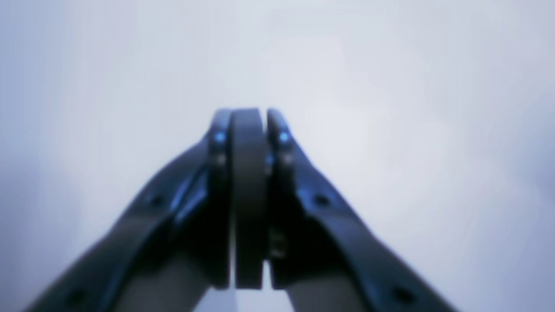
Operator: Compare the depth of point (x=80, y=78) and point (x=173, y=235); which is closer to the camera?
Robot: Point (x=173, y=235) is nearer.
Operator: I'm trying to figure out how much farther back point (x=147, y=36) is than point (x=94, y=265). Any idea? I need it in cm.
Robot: Roughly 15.4 cm farther from the camera.
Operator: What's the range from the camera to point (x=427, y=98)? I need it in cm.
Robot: Looks like 19.9 cm.
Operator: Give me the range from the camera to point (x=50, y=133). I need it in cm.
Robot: I'd say 21.0 cm.
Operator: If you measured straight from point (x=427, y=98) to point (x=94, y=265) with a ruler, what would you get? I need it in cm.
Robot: Approximately 17.0 cm.
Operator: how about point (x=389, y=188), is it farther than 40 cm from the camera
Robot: no
